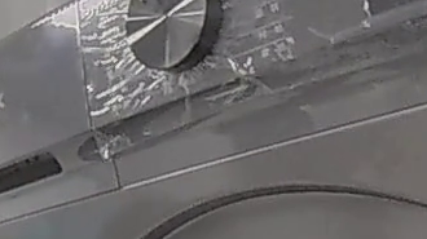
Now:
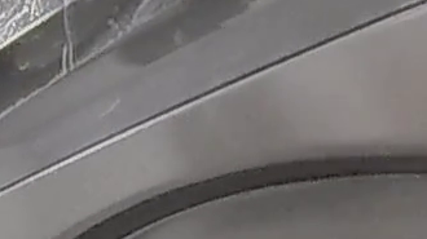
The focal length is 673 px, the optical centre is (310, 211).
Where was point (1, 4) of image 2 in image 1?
[144, 82]
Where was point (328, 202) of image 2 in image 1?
[319, 204]
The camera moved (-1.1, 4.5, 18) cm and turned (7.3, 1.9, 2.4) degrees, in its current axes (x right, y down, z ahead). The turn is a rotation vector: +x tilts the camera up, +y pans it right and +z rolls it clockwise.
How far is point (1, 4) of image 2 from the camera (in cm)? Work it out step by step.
Match in image 1: (144, 82)
Lens distortion: too large to triangulate
Depth ≈ 19.7 cm
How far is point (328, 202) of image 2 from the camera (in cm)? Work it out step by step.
Match in image 1: (319, 204)
Lens distortion: small
Without the rotation = (319, 204) rotated by (-7.3, -1.9, -2.4) degrees = (298, 290)
Shift in y = 290 - 202 = 88 px
Pixels from centre = 290 - 211 = 79 px
Depth = (focal length · move down - pixels from centre · move ahead) / shift = (673 · 4.5 - 79 · 18) / 88 = (3028.5 - 1422) / 88 = 1606.5 / 88 = 18.3 cm
